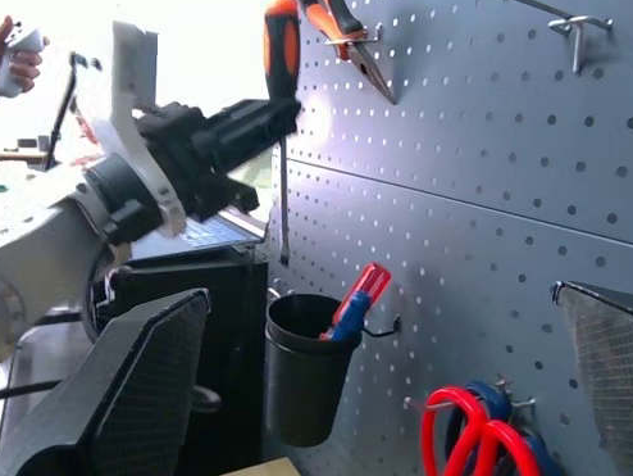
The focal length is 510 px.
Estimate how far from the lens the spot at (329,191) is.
54.4 cm

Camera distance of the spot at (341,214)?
52.6 cm

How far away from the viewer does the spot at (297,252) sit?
63.5 cm

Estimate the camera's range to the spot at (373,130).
45.6 cm

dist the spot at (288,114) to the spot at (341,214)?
20.7 cm

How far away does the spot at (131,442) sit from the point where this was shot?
7.0 cm

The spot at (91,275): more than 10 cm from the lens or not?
Yes

